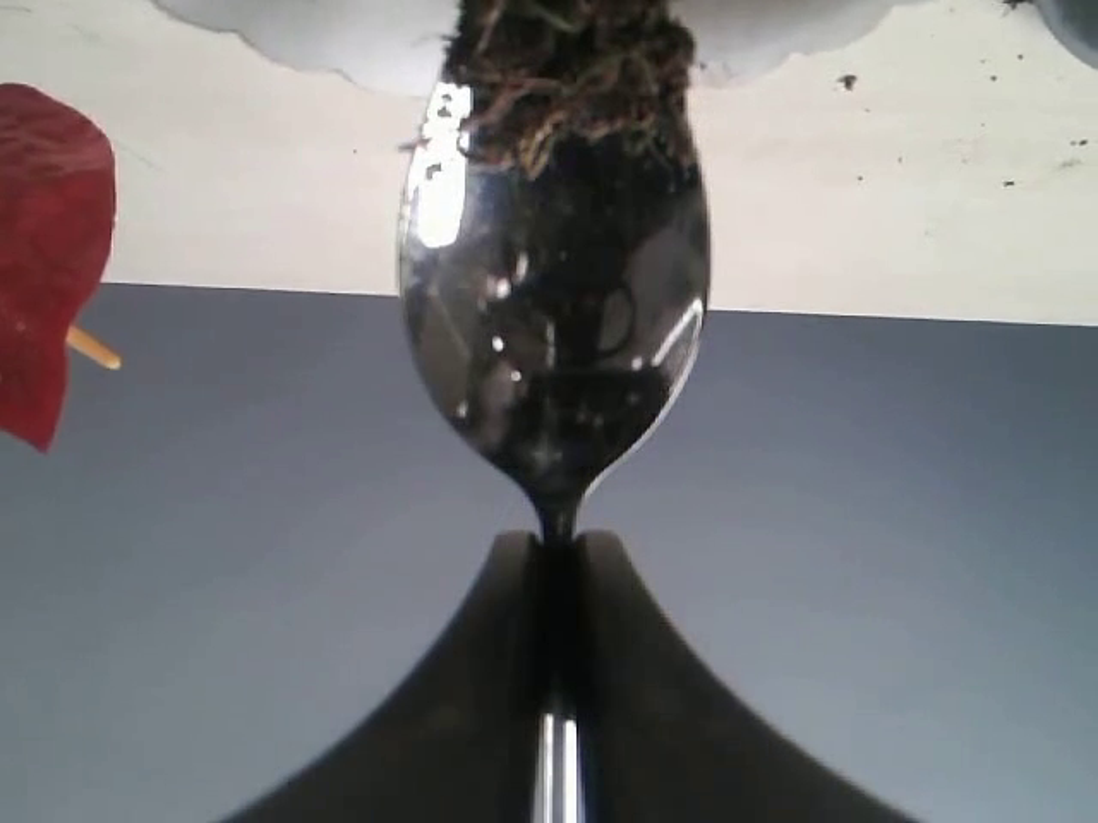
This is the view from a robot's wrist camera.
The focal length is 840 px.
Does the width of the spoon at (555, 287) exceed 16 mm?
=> yes
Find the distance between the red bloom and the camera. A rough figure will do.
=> Somewhere near 213 mm.
